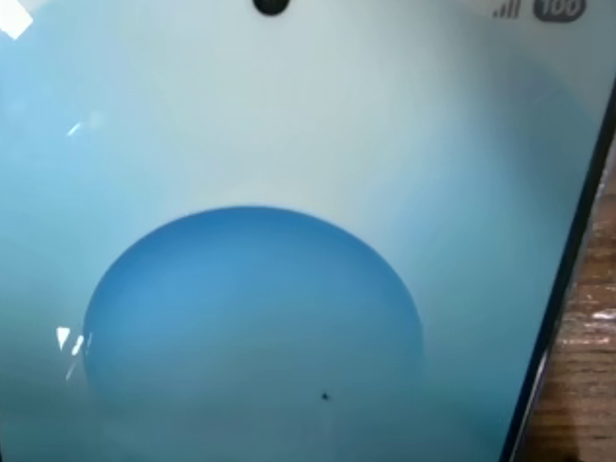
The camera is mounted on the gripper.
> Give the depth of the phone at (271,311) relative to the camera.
75 millimetres.
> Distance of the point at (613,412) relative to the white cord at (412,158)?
No white cord in view.
